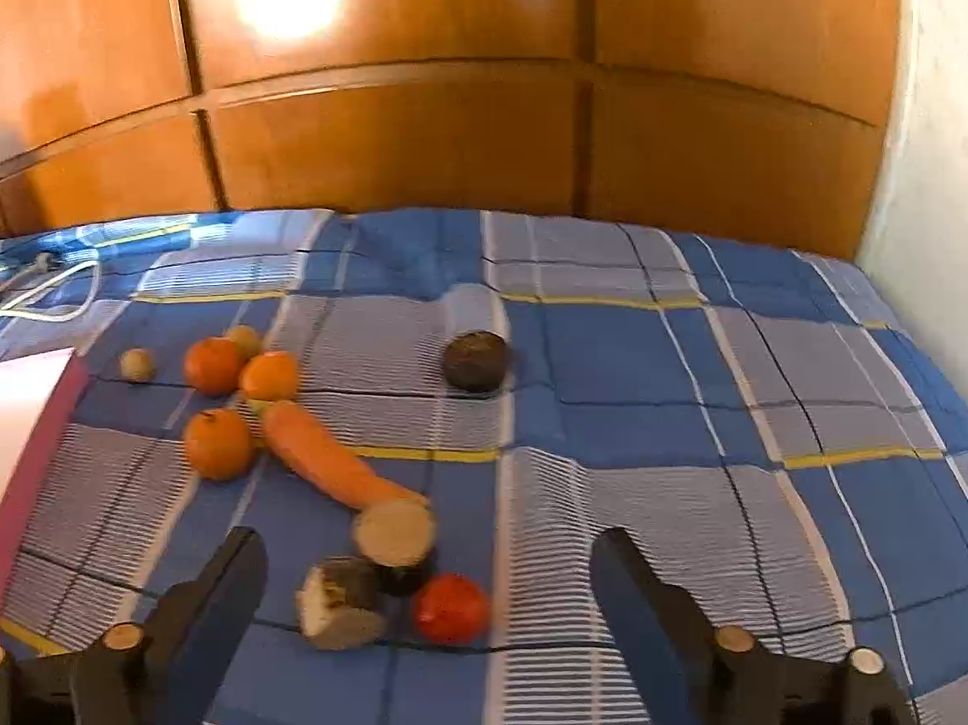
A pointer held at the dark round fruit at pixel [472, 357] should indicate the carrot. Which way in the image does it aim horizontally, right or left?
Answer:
left
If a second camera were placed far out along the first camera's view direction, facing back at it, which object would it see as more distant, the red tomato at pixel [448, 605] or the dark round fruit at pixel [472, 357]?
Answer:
the red tomato
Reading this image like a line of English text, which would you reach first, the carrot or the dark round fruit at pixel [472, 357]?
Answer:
the carrot
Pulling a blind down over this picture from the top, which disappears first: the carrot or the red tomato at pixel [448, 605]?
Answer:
the carrot
